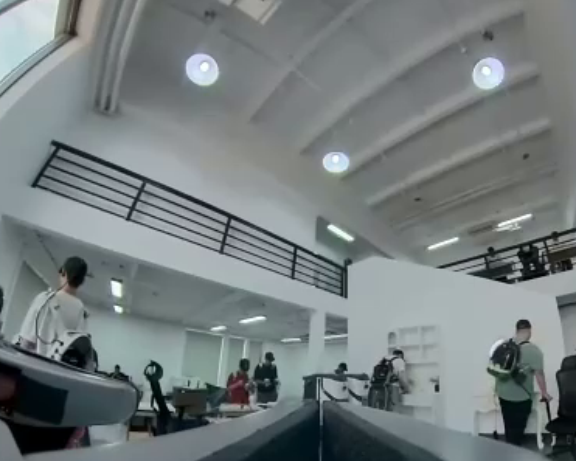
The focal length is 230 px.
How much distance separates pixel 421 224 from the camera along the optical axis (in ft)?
22.240

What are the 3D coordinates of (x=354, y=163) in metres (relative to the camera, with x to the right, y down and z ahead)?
(1.580, -1.676, 5.707)

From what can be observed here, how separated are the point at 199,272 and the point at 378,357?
3.323m

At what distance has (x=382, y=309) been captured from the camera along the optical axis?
3975mm

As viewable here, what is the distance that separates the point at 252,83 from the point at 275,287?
381.5 centimetres

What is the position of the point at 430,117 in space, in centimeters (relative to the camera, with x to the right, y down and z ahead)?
(274.9, -244.7, 423.1)

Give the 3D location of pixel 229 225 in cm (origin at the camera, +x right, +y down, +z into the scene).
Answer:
(-96.6, -9.1, 393.8)

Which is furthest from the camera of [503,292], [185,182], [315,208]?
[315,208]

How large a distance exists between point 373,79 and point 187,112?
342.5cm

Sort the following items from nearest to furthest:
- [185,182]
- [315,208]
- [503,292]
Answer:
[503,292], [185,182], [315,208]

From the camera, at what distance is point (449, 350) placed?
273.0 centimetres

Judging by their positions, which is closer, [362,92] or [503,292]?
[503,292]

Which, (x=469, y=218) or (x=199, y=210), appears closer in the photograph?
(x=199, y=210)

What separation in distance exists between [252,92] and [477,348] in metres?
5.898

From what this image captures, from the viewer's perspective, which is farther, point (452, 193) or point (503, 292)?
point (452, 193)

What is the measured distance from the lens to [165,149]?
390.3 cm

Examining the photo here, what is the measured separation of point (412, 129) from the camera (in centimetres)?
455.0

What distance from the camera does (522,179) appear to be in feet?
14.564

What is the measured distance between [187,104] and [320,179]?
330.8 cm

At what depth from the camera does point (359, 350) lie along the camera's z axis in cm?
393.9

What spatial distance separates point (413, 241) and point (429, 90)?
5031 mm

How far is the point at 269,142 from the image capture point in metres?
5.266

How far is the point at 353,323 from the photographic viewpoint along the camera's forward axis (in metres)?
4.357
